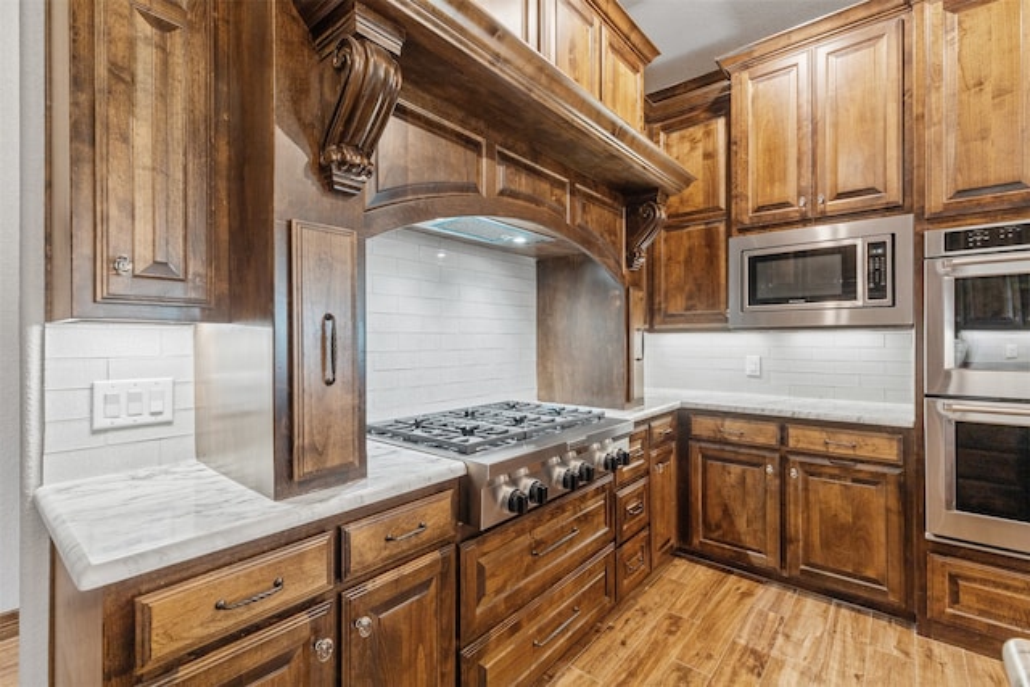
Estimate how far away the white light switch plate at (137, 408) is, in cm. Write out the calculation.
Edges: (91, 407), (174, 404)
Actual size ≈ 24.0 cm
Apparent size = sqrt((174 - 91)^2 + (407 - 404)^2) = 83 px
Focal length ≈ 490 px
Distance = focal length * actual size / apparent size = 490 * 24.0 / 83 = 141.7 cm
